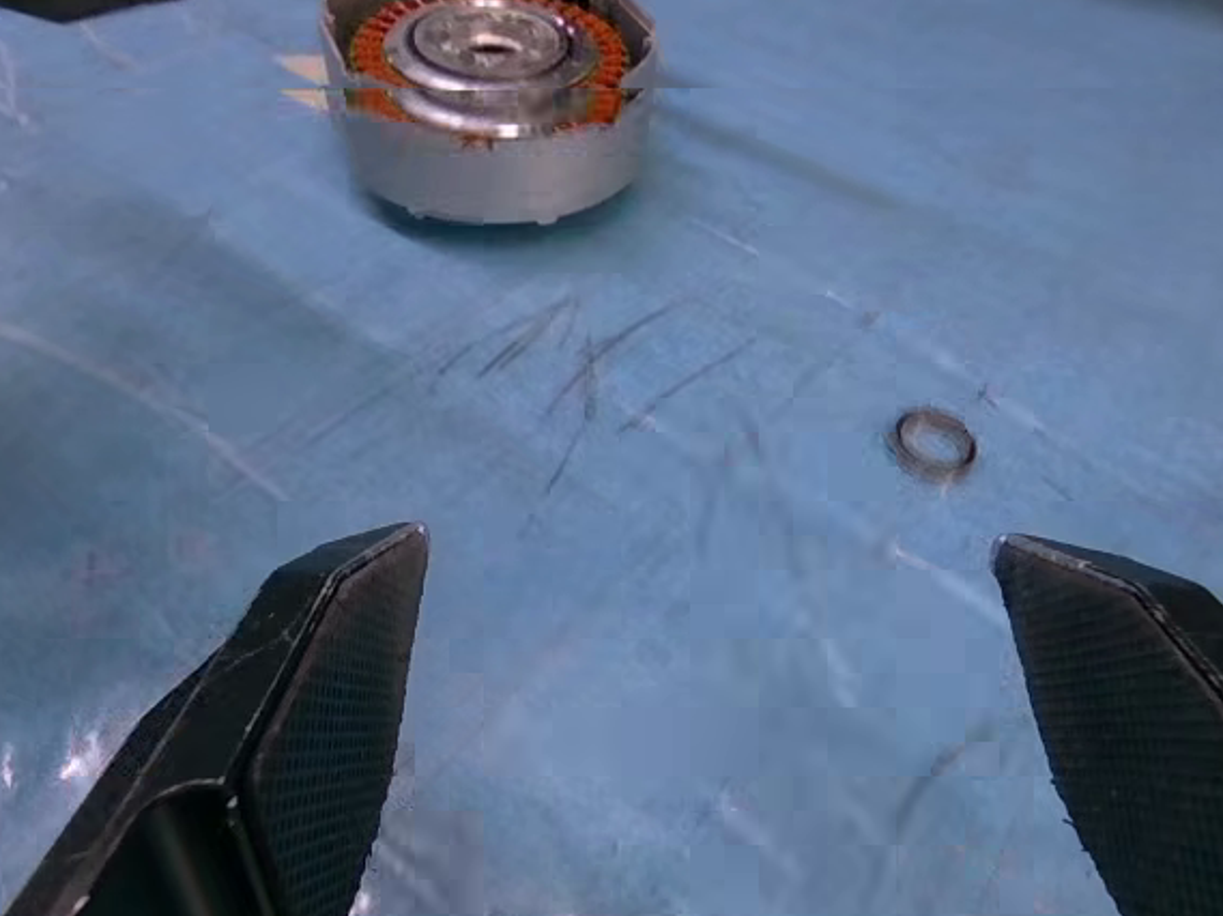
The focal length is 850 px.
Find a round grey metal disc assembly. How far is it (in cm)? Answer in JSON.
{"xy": [495, 142], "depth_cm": 21.2}
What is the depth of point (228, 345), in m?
0.191
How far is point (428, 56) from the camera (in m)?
0.218
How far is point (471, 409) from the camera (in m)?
0.185
